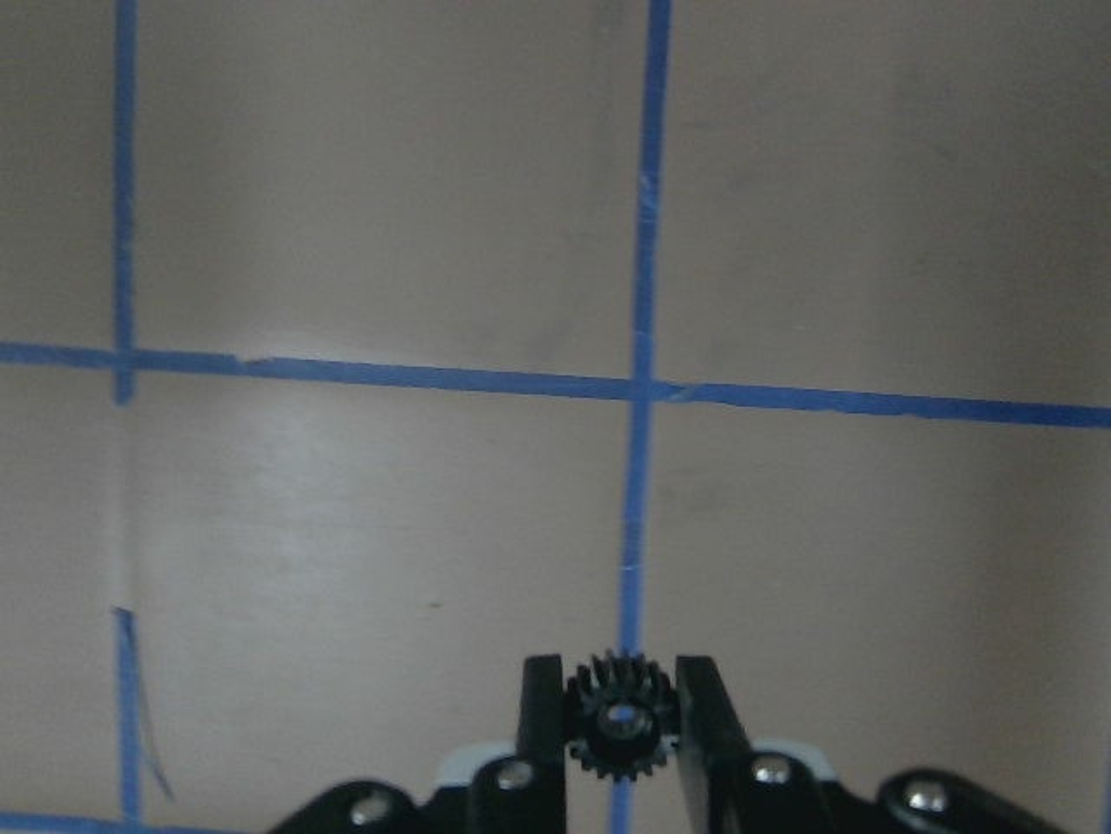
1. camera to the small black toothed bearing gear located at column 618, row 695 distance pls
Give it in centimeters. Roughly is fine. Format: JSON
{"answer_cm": 14}
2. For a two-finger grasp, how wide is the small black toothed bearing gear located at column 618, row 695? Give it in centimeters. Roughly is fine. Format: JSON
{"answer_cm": 2}
